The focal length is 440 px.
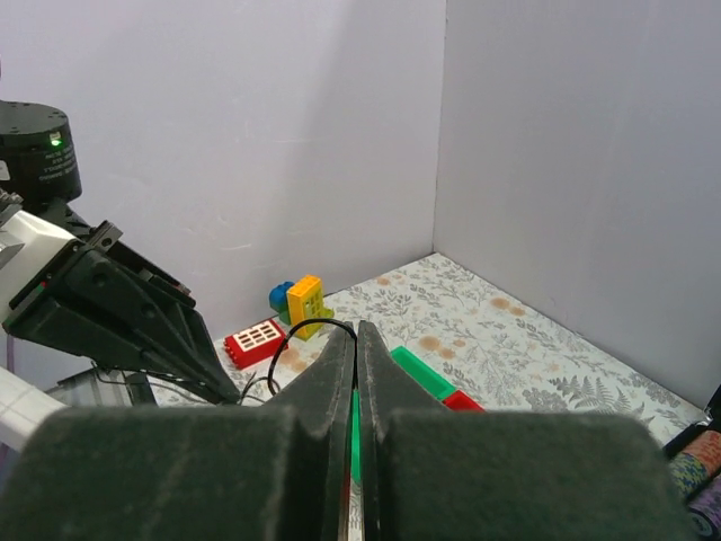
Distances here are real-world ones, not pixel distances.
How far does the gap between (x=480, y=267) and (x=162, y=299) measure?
817 millimetres

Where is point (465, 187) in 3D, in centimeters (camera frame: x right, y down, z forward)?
(22.7, -19.0, 95.7)

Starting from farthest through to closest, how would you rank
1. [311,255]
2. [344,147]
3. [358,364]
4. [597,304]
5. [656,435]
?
[311,255] > [344,147] > [597,304] > [656,435] > [358,364]

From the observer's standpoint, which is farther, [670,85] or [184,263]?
[184,263]

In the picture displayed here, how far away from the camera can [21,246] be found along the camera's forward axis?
8.74 inches

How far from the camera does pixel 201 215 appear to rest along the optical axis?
794mm

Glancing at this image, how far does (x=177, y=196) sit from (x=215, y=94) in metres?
0.182

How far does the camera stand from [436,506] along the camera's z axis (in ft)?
0.096

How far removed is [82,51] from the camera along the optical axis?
0.600 m

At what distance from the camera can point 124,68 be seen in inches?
24.93

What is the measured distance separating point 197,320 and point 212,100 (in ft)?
1.707

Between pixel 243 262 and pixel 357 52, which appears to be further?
pixel 243 262

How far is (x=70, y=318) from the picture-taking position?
239mm

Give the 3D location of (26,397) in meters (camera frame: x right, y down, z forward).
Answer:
(-0.360, 0.131, 0.471)

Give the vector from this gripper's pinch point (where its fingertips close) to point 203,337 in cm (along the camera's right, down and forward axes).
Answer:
(-11.0, 2.5, 16.3)

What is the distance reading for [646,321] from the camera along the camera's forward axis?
0.715 metres

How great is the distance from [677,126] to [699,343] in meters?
0.321

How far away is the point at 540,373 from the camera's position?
0.756 m

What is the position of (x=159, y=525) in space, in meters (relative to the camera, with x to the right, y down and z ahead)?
(-0.013, 0.016, 0.029)

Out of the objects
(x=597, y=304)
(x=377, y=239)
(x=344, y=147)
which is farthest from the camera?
(x=377, y=239)

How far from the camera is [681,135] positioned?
590mm

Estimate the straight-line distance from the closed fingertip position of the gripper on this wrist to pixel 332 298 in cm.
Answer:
81.1

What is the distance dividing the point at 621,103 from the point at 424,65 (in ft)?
1.261

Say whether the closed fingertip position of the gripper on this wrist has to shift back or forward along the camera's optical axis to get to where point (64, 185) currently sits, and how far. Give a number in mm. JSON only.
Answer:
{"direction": "forward", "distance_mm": 137}

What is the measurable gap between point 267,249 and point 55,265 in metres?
0.662

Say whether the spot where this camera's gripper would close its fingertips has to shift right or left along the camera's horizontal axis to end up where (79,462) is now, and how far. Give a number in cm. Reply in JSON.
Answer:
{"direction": "left", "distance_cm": 1.9}

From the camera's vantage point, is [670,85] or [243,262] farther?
[243,262]
